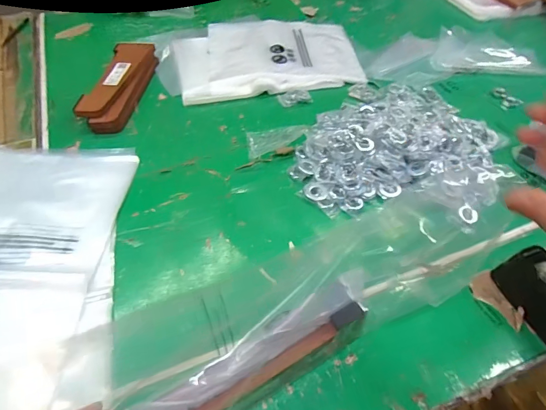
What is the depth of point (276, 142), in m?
0.664
